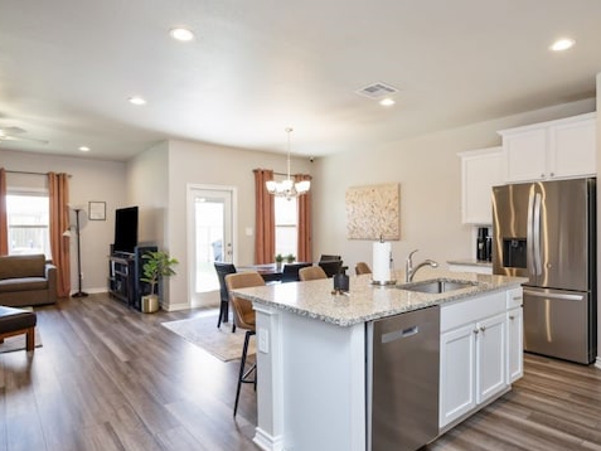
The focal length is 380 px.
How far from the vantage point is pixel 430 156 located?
577 centimetres

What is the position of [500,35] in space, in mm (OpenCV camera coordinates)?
(1527, -1441, 2821)

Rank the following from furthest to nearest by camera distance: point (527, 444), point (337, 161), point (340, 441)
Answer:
point (337, 161)
point (527, 444)
point (340, 441)

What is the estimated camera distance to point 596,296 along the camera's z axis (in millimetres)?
3492

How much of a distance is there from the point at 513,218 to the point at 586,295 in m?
1.01

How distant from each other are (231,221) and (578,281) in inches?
210

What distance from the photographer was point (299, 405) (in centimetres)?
219

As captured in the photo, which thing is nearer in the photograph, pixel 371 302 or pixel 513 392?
pixel 371 302

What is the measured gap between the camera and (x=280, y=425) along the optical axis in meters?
2.33

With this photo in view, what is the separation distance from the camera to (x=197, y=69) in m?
3.57

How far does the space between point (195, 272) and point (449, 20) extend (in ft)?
17.8

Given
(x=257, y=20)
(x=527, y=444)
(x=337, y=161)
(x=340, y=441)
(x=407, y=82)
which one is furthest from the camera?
(x=337, y=161)

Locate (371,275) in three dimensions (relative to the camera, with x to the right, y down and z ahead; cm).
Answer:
(62, 43, 326)

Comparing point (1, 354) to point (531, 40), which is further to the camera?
point (1, 354)

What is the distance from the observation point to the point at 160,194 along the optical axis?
674cm

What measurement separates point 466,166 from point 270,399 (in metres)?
3.94

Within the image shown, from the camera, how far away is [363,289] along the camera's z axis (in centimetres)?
263

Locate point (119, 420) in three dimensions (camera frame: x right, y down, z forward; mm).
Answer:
(-1281, 1385, 2797)

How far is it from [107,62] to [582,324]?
4972 mm

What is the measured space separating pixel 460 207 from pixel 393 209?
121 cm

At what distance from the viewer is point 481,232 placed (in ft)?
16.5

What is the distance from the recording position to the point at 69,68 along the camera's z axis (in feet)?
11.8

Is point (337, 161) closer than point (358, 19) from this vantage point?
No
